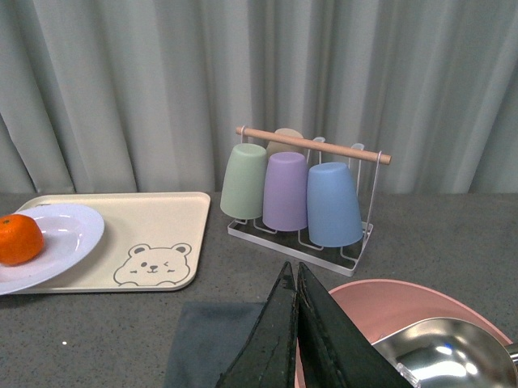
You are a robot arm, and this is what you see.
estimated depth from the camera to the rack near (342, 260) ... 50.4cm
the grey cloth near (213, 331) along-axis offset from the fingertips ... 18.3cm
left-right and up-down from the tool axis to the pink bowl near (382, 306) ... 12.3cm right, 20.3cm down
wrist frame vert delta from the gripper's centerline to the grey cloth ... 26.9cm down
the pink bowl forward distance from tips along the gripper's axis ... 16.3cm
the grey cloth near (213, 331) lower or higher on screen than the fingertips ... lower
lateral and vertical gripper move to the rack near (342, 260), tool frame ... 12.1cm right, 26.8cm down
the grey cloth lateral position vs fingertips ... 6.5cm left
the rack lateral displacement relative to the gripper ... 12.1cm right
